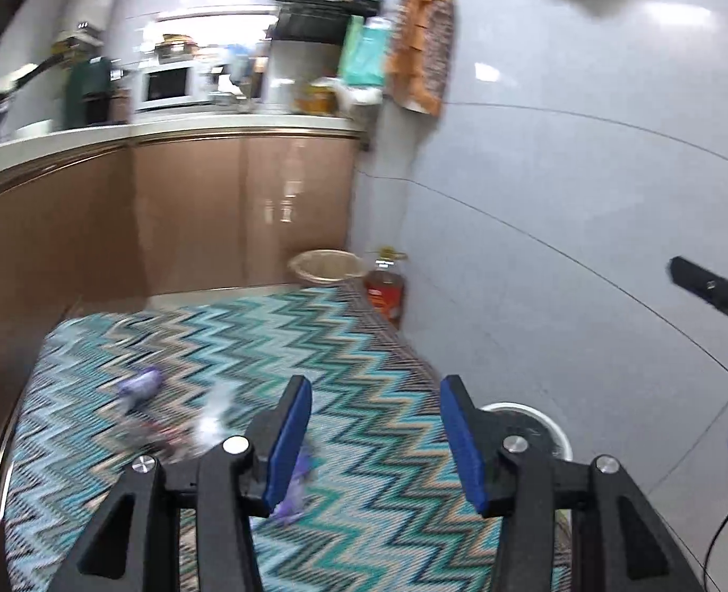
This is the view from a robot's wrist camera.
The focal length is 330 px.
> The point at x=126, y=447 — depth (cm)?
26.1 centimetres
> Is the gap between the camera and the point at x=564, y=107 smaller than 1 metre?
yes
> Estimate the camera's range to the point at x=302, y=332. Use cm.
49.4 centimetres
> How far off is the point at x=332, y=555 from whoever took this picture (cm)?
21.5 centimetres
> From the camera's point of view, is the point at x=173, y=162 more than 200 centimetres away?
no
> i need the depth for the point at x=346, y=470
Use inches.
11.8 inches
